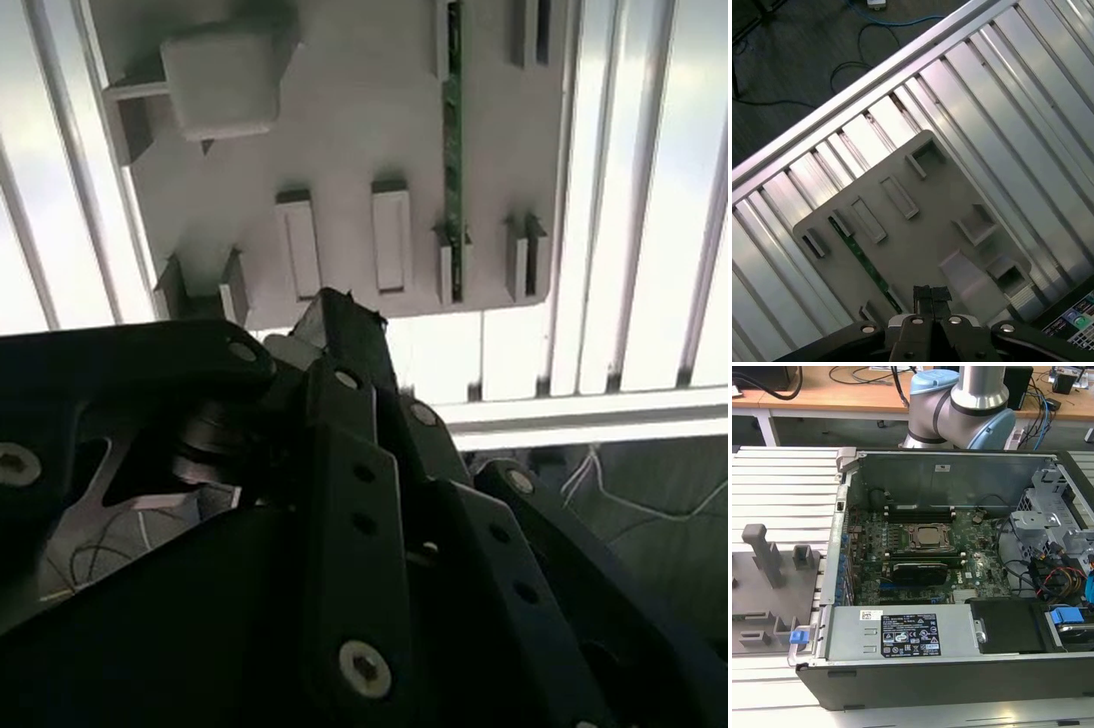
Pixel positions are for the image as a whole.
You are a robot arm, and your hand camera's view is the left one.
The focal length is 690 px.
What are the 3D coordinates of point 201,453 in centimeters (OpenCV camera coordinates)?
(-2.6, 1.5, 11.0)

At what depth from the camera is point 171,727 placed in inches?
2.32

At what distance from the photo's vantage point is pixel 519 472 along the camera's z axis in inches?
5.09

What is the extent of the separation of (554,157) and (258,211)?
0.477 ft

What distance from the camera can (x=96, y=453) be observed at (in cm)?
9.7

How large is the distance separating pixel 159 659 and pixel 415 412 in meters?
0.077

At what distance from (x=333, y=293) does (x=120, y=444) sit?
0.263 feet

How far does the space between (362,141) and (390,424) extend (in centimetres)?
23.2

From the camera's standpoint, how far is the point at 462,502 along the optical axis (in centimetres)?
10.3

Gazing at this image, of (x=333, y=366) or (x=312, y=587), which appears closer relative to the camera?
(x=312, y=587)

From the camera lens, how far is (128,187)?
34.3cm

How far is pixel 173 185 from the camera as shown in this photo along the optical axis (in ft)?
1.101

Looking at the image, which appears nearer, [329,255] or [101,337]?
[101,337]

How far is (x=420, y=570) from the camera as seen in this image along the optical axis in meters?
0.096

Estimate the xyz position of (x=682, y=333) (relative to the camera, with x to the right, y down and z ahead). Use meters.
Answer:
(0.176, -0.017, 0.401)

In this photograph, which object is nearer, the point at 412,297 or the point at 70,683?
the point at 70,683

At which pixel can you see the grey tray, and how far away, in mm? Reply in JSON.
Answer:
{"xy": [333, 112], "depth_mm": 322}

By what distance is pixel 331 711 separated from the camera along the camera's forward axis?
0.199 feet
